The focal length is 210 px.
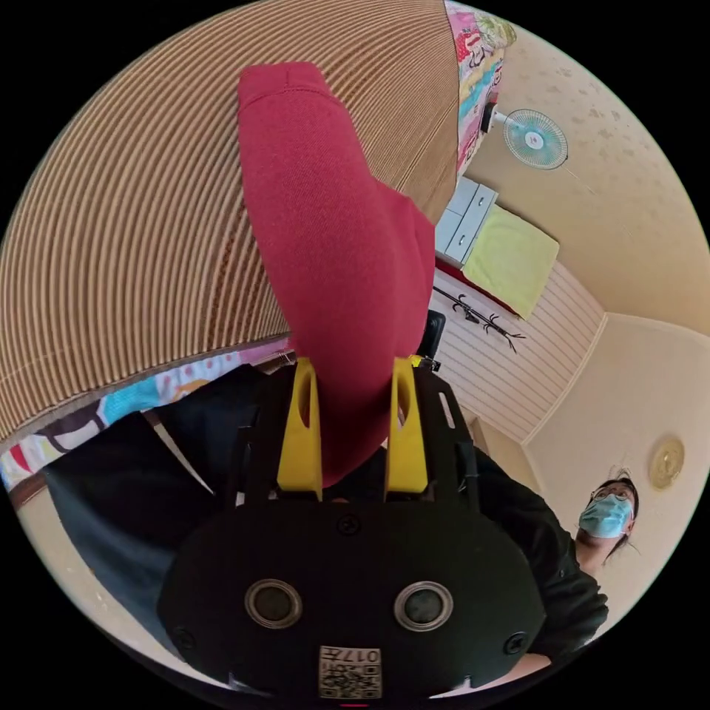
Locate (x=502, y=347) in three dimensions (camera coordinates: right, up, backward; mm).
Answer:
(2072, 214, -2602)

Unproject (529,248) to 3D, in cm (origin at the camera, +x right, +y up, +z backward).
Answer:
(207.4, 139.2, -178.8)

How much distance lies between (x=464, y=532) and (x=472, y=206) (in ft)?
8.894

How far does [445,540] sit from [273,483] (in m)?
0.056

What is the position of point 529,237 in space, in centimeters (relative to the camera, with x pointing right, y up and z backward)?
(206.1, 151.5, -174.0)

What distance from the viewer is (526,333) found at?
2377mm

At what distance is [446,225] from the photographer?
188.0 centimetres

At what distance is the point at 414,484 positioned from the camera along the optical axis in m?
0.063

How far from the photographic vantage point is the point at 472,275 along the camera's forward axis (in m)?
2.190

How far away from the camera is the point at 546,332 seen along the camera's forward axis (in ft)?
7.341

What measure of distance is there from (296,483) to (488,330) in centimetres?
318.3

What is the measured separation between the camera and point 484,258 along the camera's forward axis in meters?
2.061

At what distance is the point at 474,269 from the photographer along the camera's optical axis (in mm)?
2156

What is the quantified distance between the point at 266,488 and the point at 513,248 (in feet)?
9.791

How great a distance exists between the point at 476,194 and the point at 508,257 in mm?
836

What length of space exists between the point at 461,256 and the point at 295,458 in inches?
99.58

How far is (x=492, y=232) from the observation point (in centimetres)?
190.0

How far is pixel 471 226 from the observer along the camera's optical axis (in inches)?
70.84
